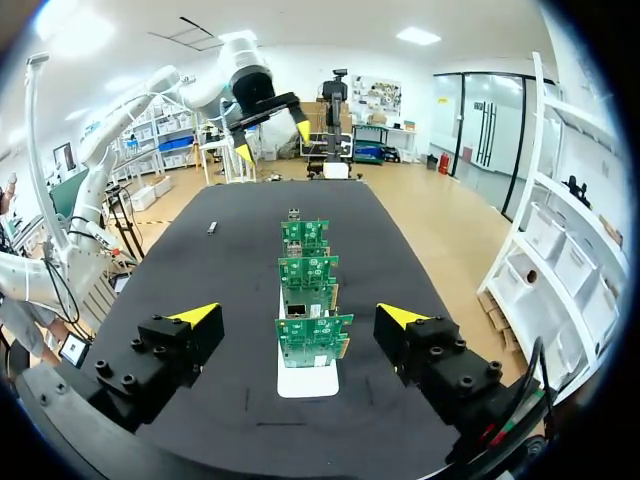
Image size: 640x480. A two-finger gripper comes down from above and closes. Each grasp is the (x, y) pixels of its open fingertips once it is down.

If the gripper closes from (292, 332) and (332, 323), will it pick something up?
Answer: No

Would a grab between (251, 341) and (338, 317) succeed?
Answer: No

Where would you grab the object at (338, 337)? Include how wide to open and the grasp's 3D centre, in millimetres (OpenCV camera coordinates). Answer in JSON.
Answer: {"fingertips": [[269, 329], [358, 327]], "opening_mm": 80, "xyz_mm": [6, 86, 175]}

